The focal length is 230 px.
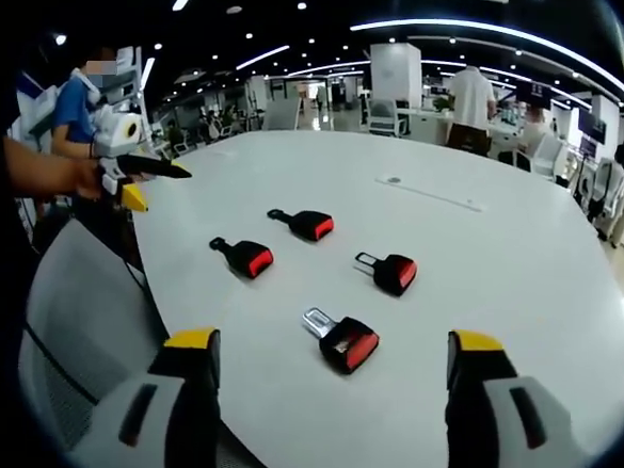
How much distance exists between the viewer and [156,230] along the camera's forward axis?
19.56 inches

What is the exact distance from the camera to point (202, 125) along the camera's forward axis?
215.96 inches

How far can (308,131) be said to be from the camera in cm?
138.8

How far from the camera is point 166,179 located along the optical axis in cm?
91.7

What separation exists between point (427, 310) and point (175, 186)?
37.19 inches

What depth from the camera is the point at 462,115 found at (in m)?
1.94

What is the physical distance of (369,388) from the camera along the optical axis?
177 millimetres

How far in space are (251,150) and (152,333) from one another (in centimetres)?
101.0

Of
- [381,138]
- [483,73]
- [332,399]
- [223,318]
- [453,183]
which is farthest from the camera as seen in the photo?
[483,73]

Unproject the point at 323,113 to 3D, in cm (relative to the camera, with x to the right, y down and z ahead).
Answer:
(29.0, -332.3, 557.0)

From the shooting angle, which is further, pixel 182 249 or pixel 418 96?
pixel 418 96

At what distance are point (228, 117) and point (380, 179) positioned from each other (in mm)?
6279

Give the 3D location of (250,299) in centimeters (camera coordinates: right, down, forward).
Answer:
(-8.6, 8.9, 29.3)

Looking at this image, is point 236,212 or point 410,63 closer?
point 236,212

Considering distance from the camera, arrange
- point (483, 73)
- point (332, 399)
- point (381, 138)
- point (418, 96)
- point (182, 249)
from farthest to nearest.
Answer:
1. point (418, 96)
2. point (483, 73)
3. point (381, 138)
4. point (182, 249)
5. point (332, 399)

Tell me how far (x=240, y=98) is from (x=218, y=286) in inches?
296.64

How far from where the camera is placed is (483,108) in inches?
68.49

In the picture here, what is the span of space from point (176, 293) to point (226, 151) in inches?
42.36

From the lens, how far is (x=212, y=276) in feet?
1.10

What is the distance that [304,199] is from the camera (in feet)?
1.71

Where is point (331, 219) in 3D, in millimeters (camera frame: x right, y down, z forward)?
(33, -26, 389)

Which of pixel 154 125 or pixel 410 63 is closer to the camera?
pixel 410 63

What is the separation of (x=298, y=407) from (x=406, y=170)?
26.63 inches
